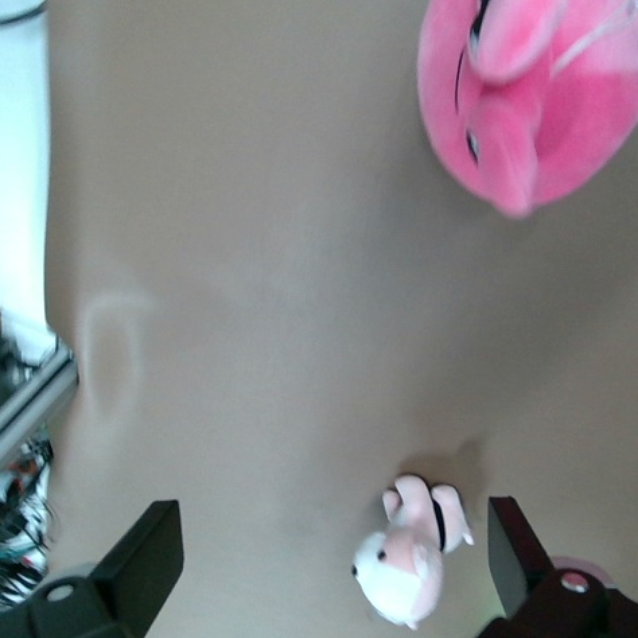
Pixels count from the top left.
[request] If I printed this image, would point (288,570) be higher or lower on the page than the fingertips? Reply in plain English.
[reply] Point (288,570) is lower in the image.
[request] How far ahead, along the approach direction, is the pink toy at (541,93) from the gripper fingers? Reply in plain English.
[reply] Around 13.5 centimetres to go.
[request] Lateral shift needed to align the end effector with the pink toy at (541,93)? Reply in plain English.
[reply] Best guess: 10.5 centimetres to the right.
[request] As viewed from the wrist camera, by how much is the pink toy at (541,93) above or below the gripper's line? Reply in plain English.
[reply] 16.6 centimetres up in the tool frame.
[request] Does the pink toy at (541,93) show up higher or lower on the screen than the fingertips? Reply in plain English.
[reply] The pink toy at (541,93) is higher in the frame.
